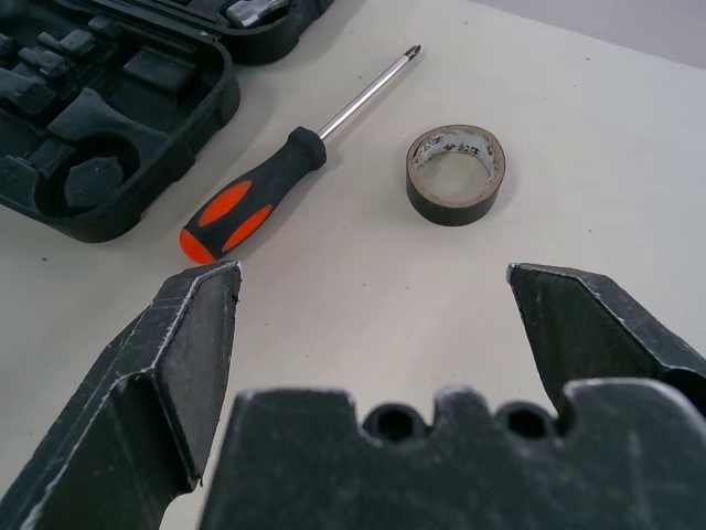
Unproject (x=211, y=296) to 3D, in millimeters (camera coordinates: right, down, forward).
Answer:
(-26, 6, 82)

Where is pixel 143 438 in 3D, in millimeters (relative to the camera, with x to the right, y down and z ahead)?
(-28, 24, 60)

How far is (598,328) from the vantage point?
0.234 ft

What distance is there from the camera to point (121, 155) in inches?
9.78

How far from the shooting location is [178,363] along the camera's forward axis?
6.4cm

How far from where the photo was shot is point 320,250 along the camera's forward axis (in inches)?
9.33

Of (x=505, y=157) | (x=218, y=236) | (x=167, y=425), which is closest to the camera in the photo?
(x=167, y=425)

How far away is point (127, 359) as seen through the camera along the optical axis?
6.0 centimetres

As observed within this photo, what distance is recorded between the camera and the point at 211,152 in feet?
0.880

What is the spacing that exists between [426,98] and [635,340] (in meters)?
0.238

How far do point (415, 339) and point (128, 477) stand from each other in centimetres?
16.6

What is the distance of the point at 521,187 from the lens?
24.1 cm

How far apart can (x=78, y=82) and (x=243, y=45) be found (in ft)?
0.358

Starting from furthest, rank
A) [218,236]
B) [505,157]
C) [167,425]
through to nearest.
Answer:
1. [505,157]
2. [218,236]
3. [167,425]

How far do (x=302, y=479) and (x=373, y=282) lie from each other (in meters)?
0.186

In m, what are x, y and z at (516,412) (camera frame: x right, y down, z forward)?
(0.020, 0.018, 0.051)

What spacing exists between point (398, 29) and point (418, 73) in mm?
43

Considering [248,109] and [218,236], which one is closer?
[218,236]

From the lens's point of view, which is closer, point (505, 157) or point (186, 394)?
point (186, 394)

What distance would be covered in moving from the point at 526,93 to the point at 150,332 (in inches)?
10.71

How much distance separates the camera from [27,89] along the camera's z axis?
268 millimetres

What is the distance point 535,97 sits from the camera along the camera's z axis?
0.267 m

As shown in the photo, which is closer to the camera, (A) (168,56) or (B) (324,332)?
(B) (324,332)
